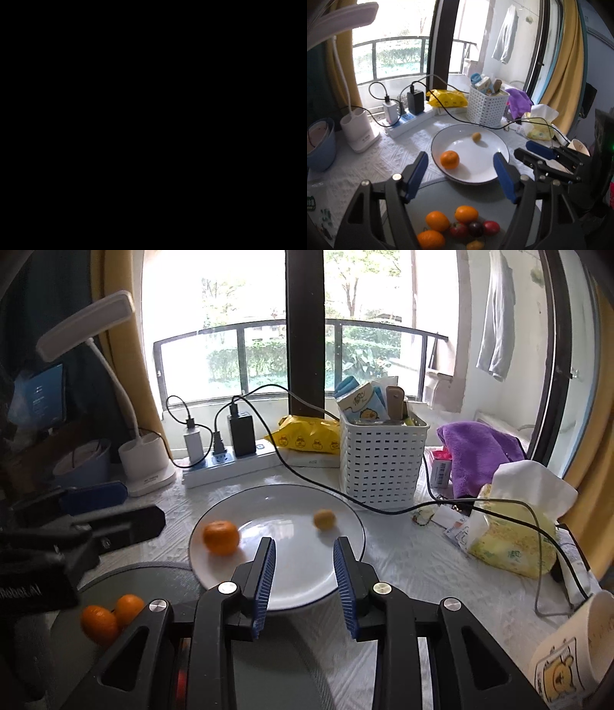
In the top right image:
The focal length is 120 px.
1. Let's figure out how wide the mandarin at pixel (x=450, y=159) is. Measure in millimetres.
roughly 38 mm
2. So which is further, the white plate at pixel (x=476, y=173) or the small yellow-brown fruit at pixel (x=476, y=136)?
the small yellow-brown fruit
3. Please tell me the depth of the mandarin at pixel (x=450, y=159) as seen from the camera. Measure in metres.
roughly 0.214 m
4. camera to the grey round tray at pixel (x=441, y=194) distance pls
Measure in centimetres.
roughly 18.7 cm
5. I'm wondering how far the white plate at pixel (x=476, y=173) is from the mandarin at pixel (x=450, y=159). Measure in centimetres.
roughly 6.5 cm
